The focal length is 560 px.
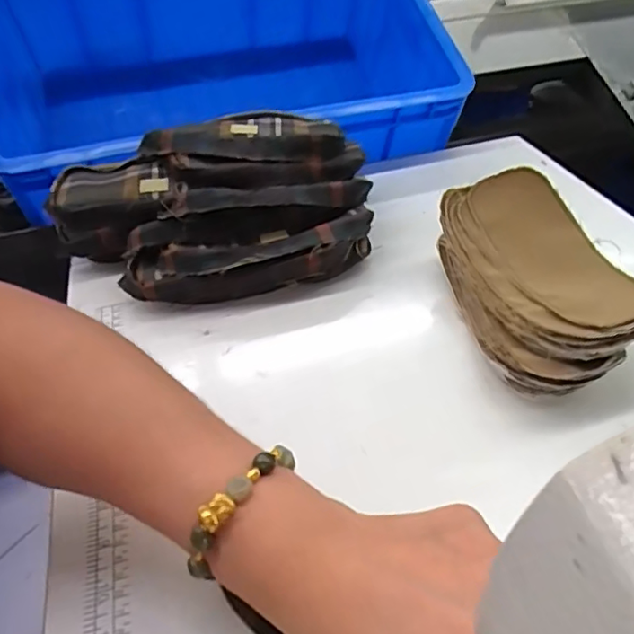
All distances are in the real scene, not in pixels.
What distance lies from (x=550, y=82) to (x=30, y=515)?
81.30 inches

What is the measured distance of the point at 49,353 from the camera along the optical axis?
26.2 centimetres

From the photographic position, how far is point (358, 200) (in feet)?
1.704

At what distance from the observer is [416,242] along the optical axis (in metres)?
0.532

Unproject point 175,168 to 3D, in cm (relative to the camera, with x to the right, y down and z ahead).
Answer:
(-12.5, -13.1, 49.8)

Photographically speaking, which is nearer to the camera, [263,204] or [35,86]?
[263,204]

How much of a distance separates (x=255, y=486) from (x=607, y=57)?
1013 millimetres

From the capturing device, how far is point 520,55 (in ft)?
3.125

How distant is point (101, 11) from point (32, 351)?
2.260 feet

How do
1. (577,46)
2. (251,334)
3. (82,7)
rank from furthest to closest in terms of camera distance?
(577,46)
(82,7)
(251,334)

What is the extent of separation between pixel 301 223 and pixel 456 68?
0.294 metres

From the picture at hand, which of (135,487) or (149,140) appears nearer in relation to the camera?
(135,487)

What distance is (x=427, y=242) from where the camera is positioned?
524mm

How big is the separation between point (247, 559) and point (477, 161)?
0.550m

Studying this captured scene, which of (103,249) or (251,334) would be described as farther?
(103,249)

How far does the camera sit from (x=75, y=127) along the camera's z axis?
0.780 metres

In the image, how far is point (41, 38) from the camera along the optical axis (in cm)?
81.9

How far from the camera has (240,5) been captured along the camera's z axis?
0.815 meters

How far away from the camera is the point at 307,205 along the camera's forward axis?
0.484 metres

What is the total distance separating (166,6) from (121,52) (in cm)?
10.8

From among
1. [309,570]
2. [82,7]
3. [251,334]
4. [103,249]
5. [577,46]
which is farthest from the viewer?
[577,46]

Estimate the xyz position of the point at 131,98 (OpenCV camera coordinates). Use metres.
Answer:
(-0.269, -0.318, 0.819)

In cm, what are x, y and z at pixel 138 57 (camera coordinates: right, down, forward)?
(-26.7, -38.8, 84.4)
